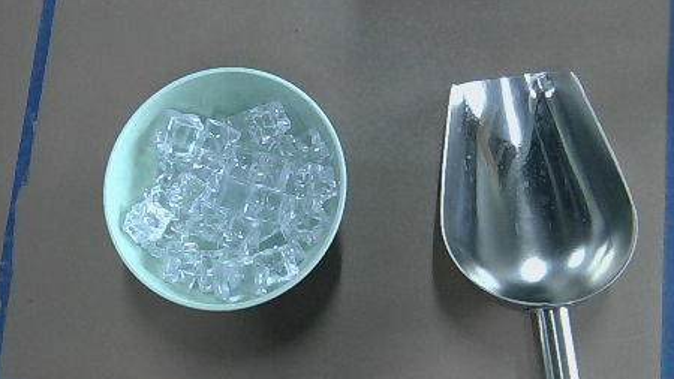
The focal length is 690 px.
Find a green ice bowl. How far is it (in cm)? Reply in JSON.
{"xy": [226, 90], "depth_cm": 39.6}
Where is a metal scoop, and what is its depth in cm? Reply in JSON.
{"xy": [539, 217], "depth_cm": 37.7}
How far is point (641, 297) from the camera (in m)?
0.39
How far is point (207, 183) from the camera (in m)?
0.40
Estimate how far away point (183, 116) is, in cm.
40.3
